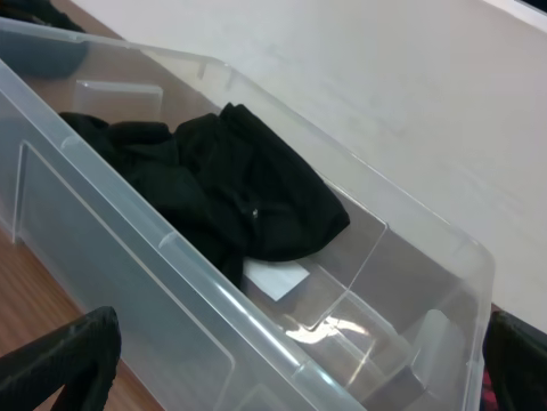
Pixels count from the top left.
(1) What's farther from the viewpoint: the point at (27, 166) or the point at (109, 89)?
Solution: The point at (109, 89).
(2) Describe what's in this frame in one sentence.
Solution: A clear plastic bin on a brown wood-look surface holds a crumpled dark cloth and a small white piece, with a pale wall behind and black gripper fingers at the lower edges.
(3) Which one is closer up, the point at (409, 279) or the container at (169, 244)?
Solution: That's the container at (169, 244).
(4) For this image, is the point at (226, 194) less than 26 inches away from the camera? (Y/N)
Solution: Y
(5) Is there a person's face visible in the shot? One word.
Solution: No
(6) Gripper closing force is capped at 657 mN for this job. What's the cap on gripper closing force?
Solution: The gripper closing force is capped at 657 mN.
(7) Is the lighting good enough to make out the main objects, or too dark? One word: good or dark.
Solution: Good
